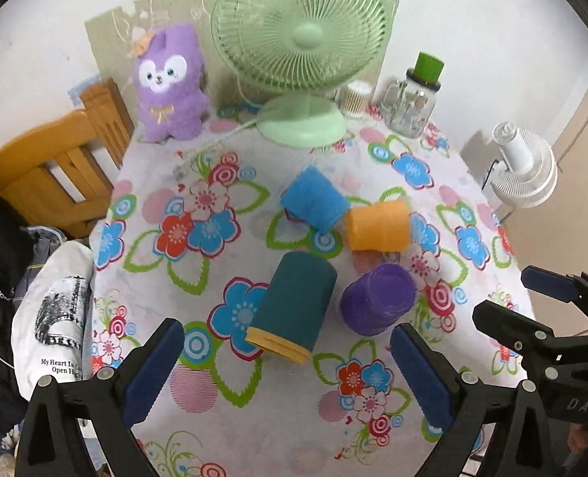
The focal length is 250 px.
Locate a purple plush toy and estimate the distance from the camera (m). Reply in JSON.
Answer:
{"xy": [169, 84], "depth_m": 0.325}

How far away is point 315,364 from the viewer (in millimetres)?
256

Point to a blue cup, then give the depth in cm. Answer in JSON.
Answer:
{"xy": [313, 200], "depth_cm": 30.0}

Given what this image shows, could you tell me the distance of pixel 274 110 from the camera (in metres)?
0.437

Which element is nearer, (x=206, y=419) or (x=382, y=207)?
(x=206, y=419)

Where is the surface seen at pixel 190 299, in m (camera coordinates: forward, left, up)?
(0.281, 0.126, -0.074)

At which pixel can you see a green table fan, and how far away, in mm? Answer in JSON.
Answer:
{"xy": [299, 39], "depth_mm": 215}

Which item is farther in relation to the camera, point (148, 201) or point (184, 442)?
point (148, 201)

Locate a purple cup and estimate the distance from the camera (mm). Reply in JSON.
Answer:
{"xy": [377, 303], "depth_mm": 215}

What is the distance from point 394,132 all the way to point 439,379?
529 millimetres

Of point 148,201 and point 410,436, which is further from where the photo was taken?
point 148,201

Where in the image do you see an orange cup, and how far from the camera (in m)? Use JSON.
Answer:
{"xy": [379, 226], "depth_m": 0.287}

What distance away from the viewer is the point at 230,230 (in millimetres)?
333

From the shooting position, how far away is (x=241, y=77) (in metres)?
0.286

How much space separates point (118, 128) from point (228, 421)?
0.563m

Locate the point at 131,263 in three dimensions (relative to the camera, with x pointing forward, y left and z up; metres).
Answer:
(0.296, 0.226, -0.033)

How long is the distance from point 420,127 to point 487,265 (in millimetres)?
306

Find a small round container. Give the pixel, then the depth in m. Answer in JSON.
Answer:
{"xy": [354, 96], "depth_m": 0.444}

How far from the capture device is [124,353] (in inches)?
9.30

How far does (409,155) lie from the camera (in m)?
0.445

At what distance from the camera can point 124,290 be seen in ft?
0.905

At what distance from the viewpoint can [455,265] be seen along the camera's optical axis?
1.085 feet

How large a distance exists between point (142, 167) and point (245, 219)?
23.6cm
